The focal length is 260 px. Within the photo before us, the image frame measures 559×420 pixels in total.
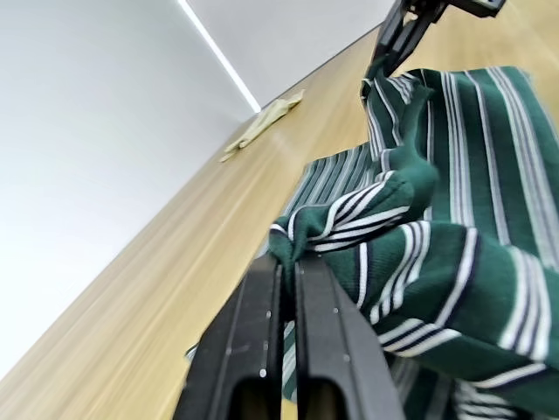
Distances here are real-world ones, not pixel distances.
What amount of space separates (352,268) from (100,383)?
34.3 centimetres

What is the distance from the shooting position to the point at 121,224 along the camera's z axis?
0.68 metres

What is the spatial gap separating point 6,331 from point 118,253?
0.25m

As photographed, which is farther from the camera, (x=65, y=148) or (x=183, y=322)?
(x=65, y=148)

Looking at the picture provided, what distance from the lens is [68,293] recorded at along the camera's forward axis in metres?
0.58

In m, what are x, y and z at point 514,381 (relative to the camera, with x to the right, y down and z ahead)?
(0.074, 0.048, 0.082)

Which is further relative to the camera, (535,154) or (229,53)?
(229,53)

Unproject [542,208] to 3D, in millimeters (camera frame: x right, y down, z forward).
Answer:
(156, -11, 157)

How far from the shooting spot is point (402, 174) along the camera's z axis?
0.10 metres

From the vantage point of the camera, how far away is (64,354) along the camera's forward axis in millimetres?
416

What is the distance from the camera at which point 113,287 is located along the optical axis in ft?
1.74

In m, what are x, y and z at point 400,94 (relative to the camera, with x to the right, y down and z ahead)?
(0.120, -0.134, 0.266)

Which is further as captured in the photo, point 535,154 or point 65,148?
point 65,148

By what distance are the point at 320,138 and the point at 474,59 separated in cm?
21.7

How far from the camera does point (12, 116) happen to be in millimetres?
551

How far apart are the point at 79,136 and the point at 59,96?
0.10 metres

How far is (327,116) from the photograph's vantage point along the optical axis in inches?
19.77

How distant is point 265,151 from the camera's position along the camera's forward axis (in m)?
0.59

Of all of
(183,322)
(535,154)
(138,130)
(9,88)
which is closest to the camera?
(535,154)

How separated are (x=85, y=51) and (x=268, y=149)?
22.02 inches

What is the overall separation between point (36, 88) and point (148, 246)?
43.8 centimetres

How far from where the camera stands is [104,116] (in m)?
0.69

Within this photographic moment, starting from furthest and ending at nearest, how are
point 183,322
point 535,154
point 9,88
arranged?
point 9,88 → point 183,322 → point 535,154
